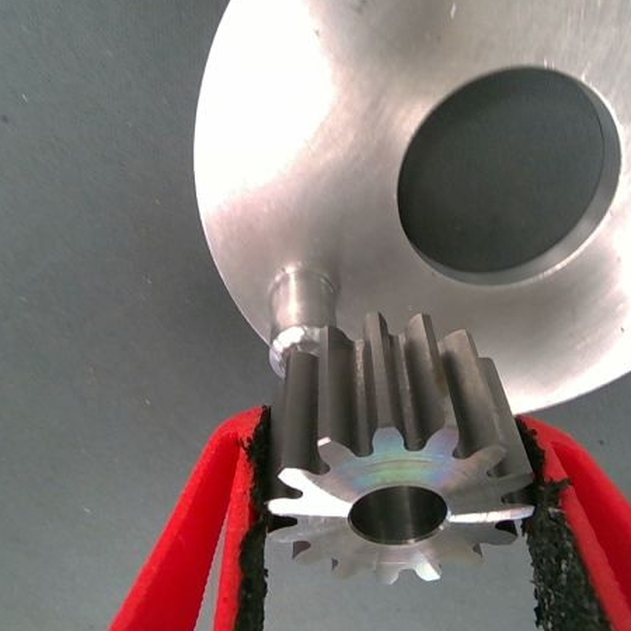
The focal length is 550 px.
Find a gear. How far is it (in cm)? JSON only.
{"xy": [401, 463], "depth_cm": 7.7}
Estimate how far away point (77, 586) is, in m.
0.19
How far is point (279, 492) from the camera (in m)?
0.08
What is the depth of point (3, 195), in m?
0.12
